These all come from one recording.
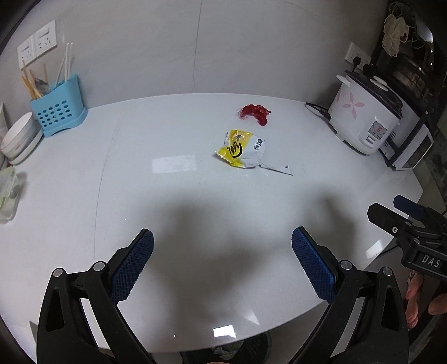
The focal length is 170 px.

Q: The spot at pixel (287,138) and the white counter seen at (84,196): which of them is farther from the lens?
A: the spot at pixel (287,138)
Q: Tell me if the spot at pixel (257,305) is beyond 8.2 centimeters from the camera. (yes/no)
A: yes
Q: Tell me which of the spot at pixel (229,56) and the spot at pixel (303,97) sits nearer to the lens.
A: the spot at pixel (229,56)
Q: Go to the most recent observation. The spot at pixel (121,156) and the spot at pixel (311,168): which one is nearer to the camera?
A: the spot at pixel (121,156)
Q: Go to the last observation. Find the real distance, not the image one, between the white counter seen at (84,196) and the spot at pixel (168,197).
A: about 15.7 centimeters
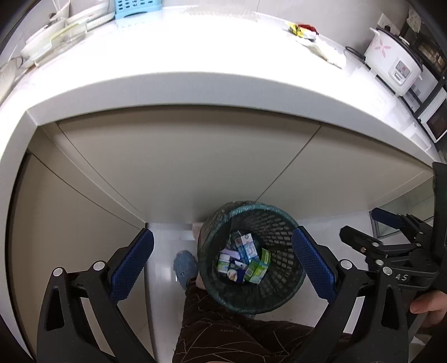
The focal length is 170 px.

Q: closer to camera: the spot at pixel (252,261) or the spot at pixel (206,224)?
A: the spot at pixel (206,224)
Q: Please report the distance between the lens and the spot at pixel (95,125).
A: about 17.7 centimeters
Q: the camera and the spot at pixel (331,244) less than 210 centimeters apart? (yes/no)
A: yes
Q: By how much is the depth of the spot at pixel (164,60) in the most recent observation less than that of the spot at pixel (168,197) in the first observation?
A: 12.6 centimeters
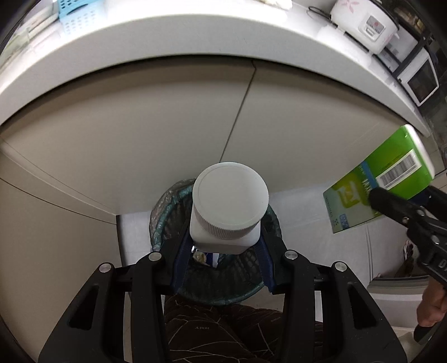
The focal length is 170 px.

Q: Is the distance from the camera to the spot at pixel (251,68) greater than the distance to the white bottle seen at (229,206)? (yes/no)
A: yes
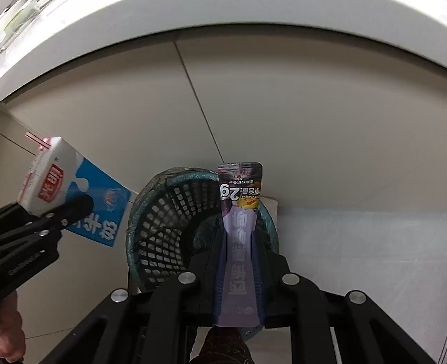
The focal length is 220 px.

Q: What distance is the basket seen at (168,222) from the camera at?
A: about 48.4 centimeters
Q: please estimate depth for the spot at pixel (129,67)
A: about 19.0 centimeters
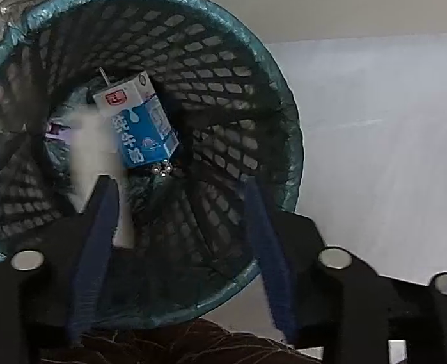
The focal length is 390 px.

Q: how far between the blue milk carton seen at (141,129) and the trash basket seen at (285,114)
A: about 21.2 centimeters
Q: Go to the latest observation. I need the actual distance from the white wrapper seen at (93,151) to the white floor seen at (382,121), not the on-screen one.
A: about 80.5 centimeters
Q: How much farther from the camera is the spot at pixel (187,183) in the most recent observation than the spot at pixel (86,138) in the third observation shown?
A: 30.7 centimeters
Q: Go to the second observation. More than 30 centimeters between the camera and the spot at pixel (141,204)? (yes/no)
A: yes
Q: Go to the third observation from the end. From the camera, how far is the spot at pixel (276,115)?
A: about 24.1 centimeters
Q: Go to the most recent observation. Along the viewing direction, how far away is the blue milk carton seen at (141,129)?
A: about 47.5 centimeters
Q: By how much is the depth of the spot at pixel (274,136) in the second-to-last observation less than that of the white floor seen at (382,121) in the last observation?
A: 71.0 centimeters
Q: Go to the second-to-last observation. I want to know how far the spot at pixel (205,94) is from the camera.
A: about 23.0 centimeters
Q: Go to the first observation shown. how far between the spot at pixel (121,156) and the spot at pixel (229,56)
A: about 36.5 centimeters
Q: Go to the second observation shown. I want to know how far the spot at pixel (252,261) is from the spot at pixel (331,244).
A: about 74.8 centimeters
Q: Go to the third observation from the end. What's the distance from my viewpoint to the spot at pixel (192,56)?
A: about 13.0 centimeters
